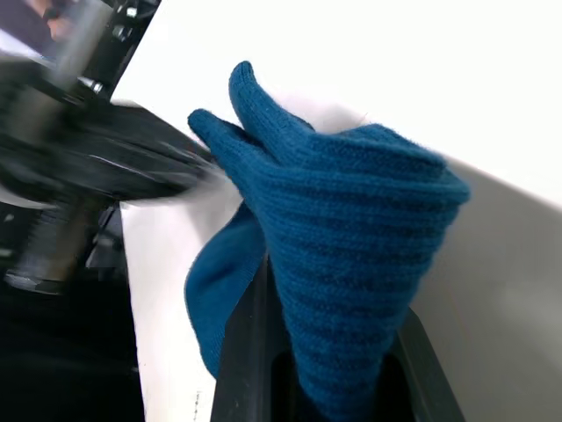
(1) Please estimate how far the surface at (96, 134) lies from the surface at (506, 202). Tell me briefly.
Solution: Estimated: 13.1 cm.
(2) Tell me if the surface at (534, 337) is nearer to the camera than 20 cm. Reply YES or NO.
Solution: YES.
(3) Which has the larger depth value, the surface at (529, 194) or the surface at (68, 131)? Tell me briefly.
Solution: The surface at (68, 131) is further away.
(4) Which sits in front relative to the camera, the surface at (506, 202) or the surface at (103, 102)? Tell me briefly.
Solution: The surface at (506, 202), I think.
